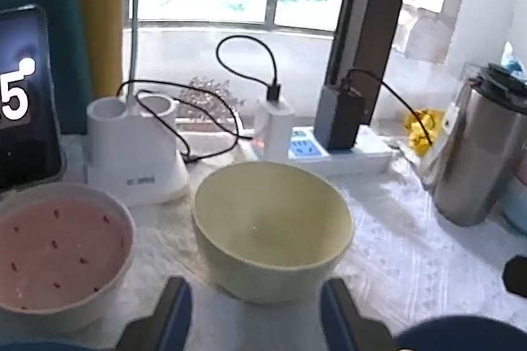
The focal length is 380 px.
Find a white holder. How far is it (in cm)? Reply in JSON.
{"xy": [132, 155], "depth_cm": 35.6}
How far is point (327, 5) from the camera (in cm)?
187.3
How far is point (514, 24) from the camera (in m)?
1.898
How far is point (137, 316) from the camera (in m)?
0.254
